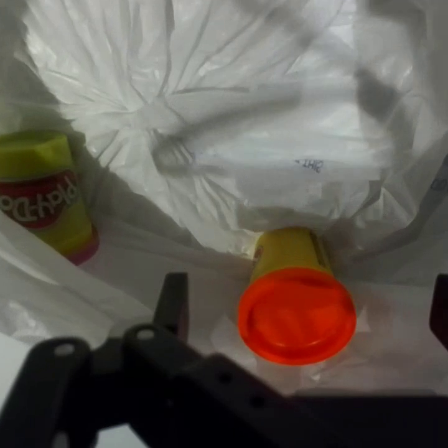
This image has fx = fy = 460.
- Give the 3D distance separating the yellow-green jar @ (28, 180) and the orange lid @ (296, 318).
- approx. 12.7 cm
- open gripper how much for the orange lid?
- approx. 5.1 cm
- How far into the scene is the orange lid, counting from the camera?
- approx. 19.9 cm
